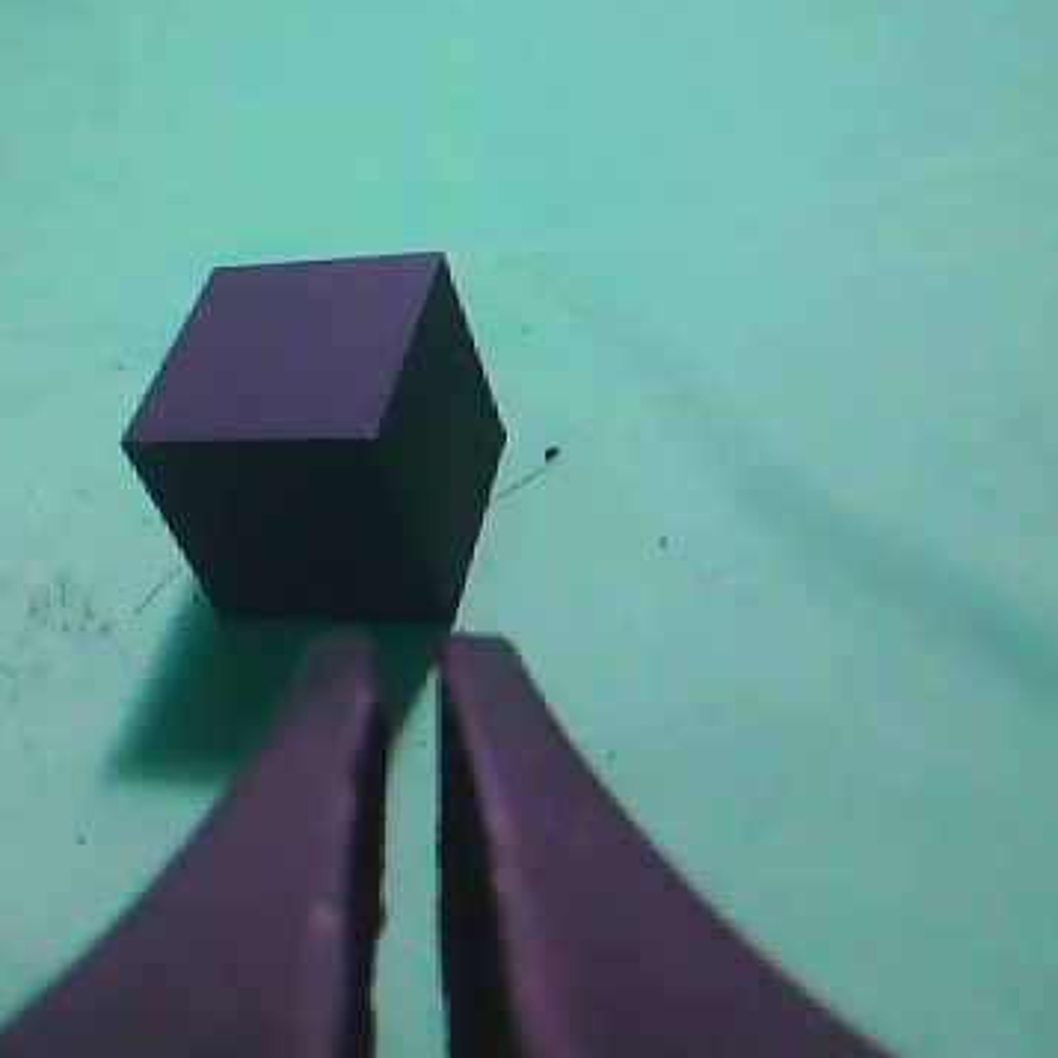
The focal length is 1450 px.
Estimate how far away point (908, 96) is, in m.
0.399
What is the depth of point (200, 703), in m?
0.305
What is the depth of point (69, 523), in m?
0.361
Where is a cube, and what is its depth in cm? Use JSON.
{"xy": [315, 443], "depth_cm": 27.4}
